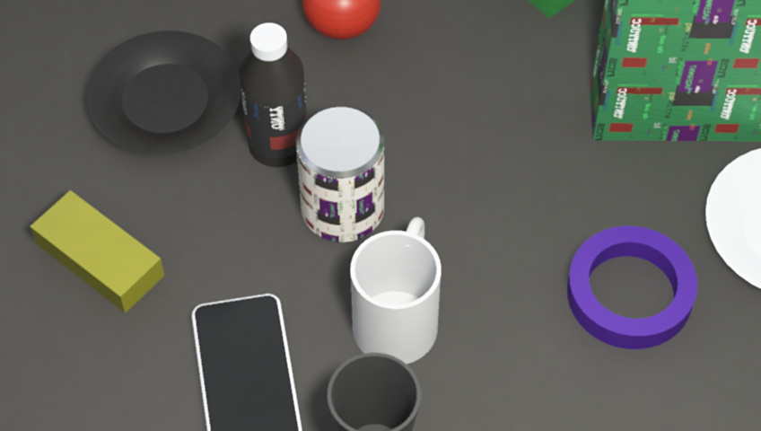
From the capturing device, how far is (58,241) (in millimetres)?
1448

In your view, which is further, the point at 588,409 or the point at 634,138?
the point at 634,138

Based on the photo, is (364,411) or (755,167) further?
(755,167)

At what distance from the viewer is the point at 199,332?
4.670 feet

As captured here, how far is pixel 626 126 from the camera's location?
4.987ft

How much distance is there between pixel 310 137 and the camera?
1408 mm

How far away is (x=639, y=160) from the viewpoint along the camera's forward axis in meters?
1.528

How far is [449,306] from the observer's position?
4.744 ft

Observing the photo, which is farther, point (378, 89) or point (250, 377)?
point (378, 89)

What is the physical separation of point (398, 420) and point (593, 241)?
24.2cm

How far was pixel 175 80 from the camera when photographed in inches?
61.93

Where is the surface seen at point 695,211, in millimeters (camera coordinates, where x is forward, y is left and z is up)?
(1498, -282, 4)

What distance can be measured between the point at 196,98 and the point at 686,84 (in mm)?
449

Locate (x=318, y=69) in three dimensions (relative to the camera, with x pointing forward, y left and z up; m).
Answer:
(1.585, 0.059, 0.138)

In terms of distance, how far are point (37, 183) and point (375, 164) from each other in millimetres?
328

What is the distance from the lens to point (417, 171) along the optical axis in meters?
1.522

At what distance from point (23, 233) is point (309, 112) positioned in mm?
283
